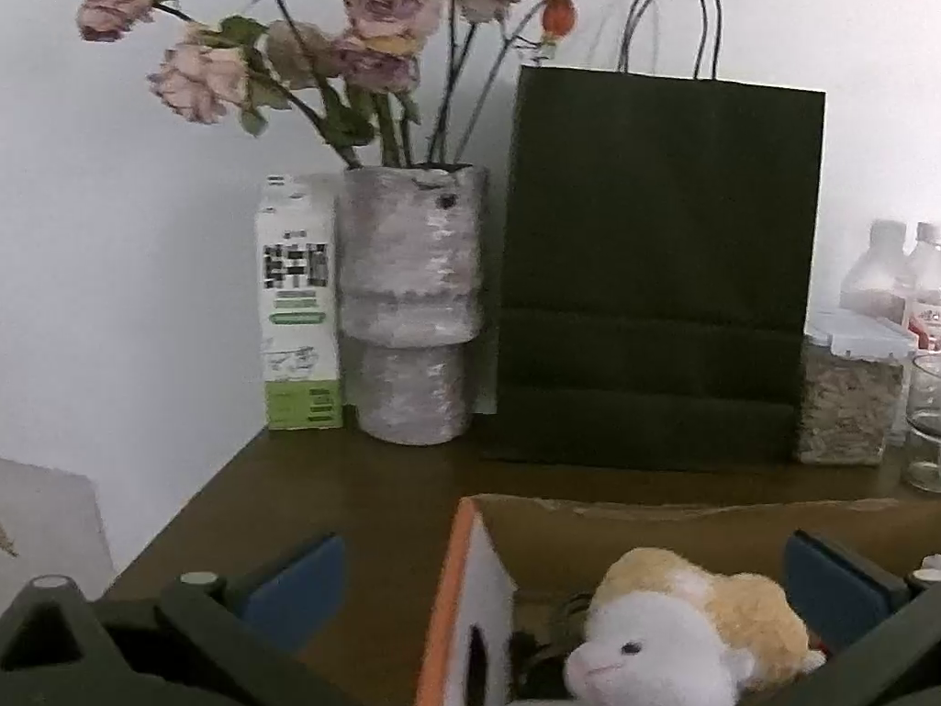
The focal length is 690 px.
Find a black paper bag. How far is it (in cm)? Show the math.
Pixel: (659, 276)
Edges: (632, 469), (666, 77)
Span in the image = sqrt((666 - 632)^2 + (469 - 77)^2) = 393 px
Actual span ≈ 33.1 cm
Depth = focal length * actual span / span in the image = 690 * 33.1 / 393 = 58.1 cm
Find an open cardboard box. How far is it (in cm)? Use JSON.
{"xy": [719, 515], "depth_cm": 38.0}
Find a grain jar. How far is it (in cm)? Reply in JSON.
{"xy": [852, 396], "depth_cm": 57.4}
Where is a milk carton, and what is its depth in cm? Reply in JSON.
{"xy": [298, 322], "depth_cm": 58.4}
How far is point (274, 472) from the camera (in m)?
0.527
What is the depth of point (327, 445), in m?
0.585
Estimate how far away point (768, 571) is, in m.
0.391
